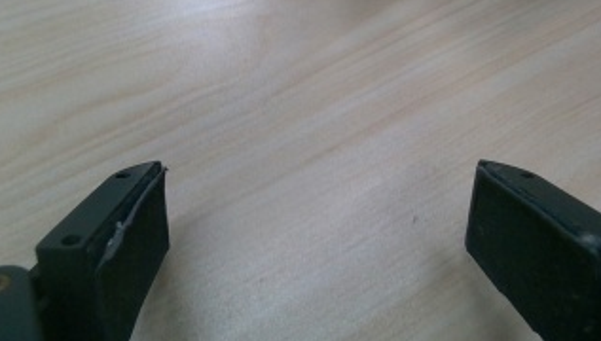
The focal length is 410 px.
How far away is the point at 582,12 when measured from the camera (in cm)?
17.2

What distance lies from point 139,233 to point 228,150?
5.2 cm

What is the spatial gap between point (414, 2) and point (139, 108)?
0.115 meters

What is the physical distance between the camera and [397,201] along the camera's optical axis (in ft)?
0.396

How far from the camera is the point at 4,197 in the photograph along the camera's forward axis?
110mm

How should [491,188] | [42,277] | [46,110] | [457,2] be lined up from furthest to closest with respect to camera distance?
1. [457,2]
2. [46,110]
3. [491,188]
4. [42,277]

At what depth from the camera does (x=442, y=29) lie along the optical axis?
160 mm

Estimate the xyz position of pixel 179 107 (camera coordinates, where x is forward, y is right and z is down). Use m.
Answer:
(0.131, -0.039, -0.021)

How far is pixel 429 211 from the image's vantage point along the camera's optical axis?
12.0cm

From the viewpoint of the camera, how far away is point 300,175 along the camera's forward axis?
0.402ft

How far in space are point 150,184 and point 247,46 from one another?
0.264 ft

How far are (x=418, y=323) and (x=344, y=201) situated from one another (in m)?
0.036

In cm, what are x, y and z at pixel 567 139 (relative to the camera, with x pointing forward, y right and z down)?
(13.8, 8.7, -1.0)

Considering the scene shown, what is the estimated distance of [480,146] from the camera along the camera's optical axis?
0.133 metres

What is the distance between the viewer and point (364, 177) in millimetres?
124

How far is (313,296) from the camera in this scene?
10.5 centimetres

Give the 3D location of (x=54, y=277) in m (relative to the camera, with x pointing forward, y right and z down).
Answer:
(0.060, -0.037, 0.016)

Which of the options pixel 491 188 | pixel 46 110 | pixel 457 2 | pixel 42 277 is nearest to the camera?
pixel 42 277

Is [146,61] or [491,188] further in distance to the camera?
[146,61]

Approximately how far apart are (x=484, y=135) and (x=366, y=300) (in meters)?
0.068

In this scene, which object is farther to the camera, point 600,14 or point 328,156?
point 600,14

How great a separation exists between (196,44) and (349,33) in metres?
0.057

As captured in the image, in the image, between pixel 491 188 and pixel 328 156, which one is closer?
pixel 491 188
